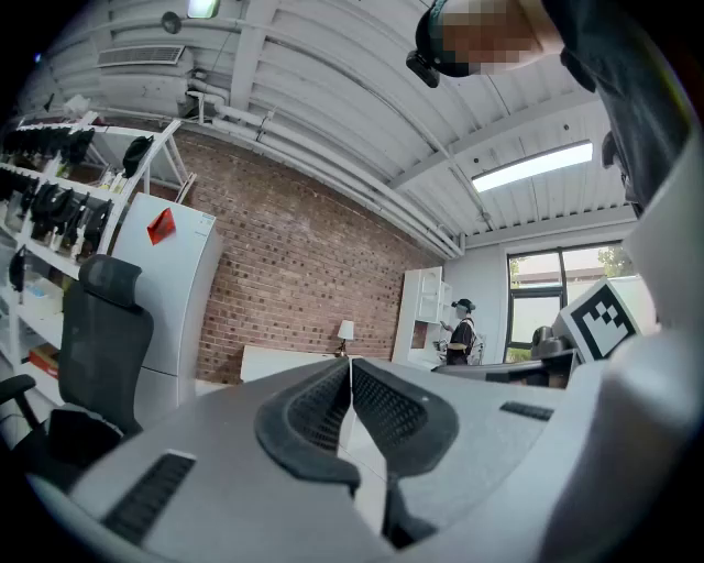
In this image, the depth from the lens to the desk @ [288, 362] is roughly 115.6 cm.
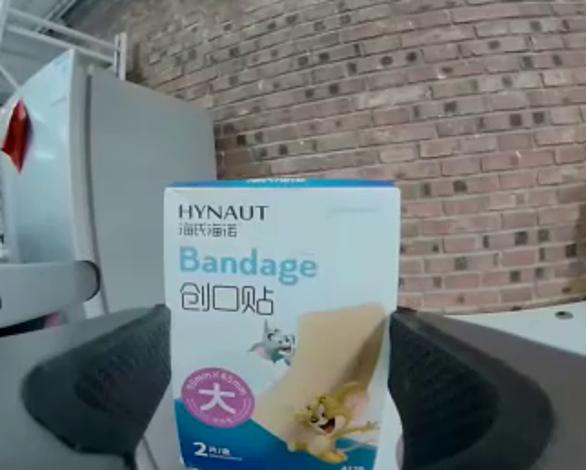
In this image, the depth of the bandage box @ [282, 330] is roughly 9.1 cm.
